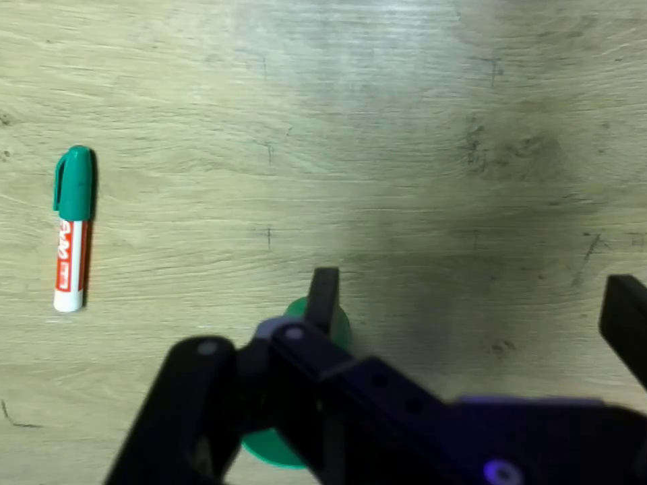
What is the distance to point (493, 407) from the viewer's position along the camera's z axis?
94mm

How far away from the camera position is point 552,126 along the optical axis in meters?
0.323

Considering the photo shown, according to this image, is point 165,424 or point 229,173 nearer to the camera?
point 165,424

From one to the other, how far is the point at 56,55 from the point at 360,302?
0.268 meters

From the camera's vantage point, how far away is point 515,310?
14.67 inches

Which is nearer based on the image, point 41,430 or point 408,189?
point 408,189

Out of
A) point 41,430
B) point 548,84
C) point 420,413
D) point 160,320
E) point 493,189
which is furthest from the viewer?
point 41,430

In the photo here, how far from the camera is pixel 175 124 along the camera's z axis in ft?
1.146

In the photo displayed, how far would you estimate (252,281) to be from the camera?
0.385m

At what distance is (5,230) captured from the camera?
0.388 metres

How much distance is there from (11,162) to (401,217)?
0.279 metres

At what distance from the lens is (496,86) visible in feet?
1.043

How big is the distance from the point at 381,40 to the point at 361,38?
0.013 metres

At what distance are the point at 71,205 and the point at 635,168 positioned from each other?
0.392 meters

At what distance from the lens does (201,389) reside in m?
0.098

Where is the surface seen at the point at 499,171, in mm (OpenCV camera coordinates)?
(123, -50, 337)

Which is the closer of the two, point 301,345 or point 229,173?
point 301,345

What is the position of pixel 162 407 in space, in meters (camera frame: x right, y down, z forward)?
(-0.029, 0.030, 0.094)

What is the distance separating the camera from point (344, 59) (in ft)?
1.059

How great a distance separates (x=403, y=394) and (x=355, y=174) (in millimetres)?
272

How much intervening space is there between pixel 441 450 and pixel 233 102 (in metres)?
0.306

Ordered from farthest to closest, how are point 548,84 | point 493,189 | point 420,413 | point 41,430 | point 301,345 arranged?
point 41,430 > point 493,189 > point 548,84 > point 301,345 > point 420,413

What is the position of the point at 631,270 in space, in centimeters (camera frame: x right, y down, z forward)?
(23.1, 2.1, 35.2)
